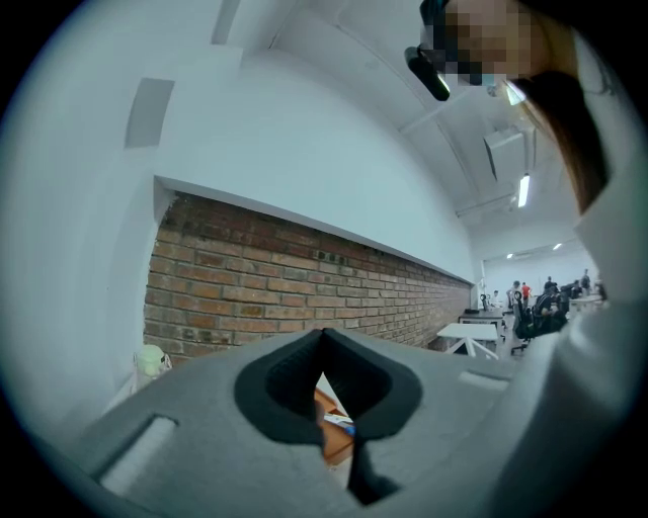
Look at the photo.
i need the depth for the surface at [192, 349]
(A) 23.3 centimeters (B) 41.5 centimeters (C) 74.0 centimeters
(B)
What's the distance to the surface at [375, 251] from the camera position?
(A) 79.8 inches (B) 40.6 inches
(B)
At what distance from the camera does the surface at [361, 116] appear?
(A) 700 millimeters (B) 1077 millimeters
(B)
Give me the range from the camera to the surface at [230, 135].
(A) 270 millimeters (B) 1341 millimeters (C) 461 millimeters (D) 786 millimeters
(C)
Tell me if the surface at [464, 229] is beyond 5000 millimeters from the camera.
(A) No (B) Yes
(A)
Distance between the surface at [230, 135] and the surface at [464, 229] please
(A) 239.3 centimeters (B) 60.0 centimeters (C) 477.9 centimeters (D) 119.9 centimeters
(C)
